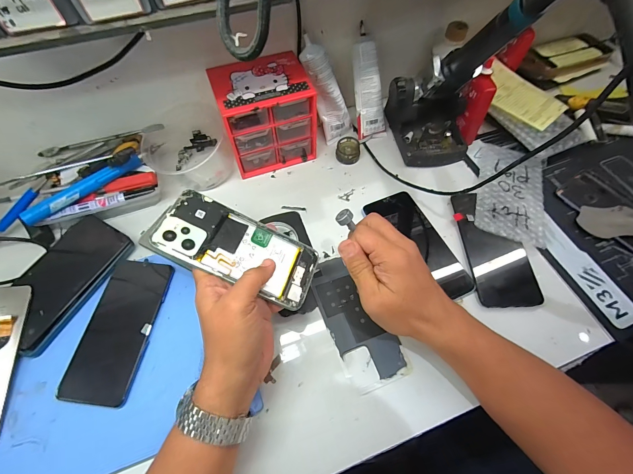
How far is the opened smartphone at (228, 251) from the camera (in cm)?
31.9
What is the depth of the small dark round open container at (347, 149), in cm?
48.7
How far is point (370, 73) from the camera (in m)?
0.46
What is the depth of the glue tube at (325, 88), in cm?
45.9
